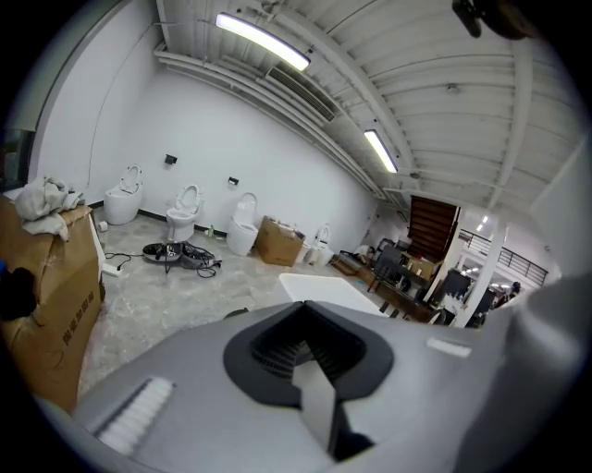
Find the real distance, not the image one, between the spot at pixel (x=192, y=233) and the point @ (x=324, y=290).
About 2.15 m

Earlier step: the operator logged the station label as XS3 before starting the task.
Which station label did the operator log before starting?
The operator logged the station label as XS3.

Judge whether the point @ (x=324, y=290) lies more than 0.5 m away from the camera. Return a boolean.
True

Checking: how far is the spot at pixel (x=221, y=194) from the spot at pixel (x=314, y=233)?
About 2.30 m

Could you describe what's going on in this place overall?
This is a wide fisheye view of a large indoor space with white walls and a ribbed white ceiling. Several white toilets stand along the wall, with cardboard boxes and cables around the floor. On the right, a cluttered area with furniture leads towards a railing, and a gripper fills the foreground.

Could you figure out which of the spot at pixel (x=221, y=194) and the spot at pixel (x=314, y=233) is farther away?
The spot at pixel (x=314, y=233)

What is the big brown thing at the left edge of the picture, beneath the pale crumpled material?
A cardboard box

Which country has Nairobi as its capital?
Kenya

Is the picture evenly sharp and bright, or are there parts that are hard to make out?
The room is well lit by ceiling lights, but the view is somewhat soft, with blurry areas close to the camera and dark corners.

